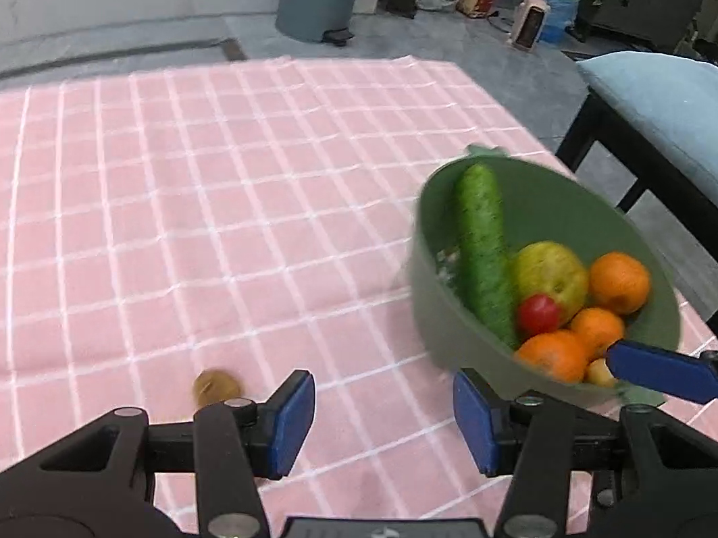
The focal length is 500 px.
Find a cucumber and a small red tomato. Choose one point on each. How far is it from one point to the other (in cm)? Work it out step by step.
Cucumber: at (484, 256), depth ≈ 31.4 cm
Small red tomato: at (537, 314), depth ≈ 29.0 cm
Difference in the image plane ≈ 4.5 cm
Depth difference = 31.4 − 29.0 = 2.4 cm
Distance = √(difference in the image plane² + depth difference²) = √(4.5² + 2.4²) = 5.1 cm
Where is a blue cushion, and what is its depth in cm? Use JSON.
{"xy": [687, 107], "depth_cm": 55.3}
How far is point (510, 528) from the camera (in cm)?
6.0
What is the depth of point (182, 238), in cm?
32.9
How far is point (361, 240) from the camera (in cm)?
37.2
